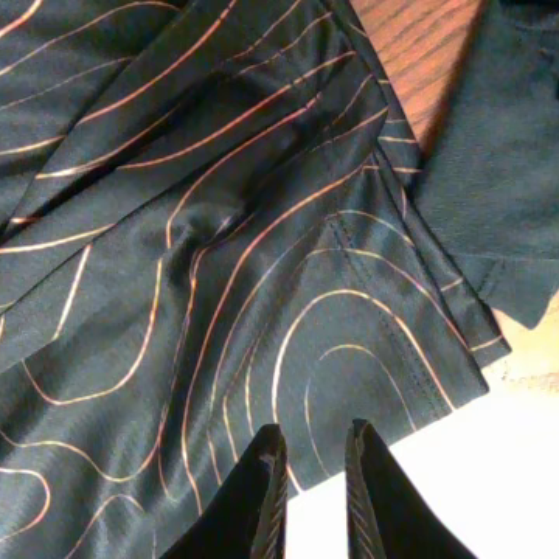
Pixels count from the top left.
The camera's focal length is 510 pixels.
**Question:** Relative to the gripper's current aim, how far over and up or down is the dark cloth at x=536, y=193? Measure in millimetres. Just the number. Count right and down as positive.
**Answer:** (65, -33)

**Question:** How far in front of the tool tip does the dark cloth at x=536, y=193 sit along the gripper's axis, ignoring sideways offset? Measure in millimetres. Just the number.
**Answer:** 72

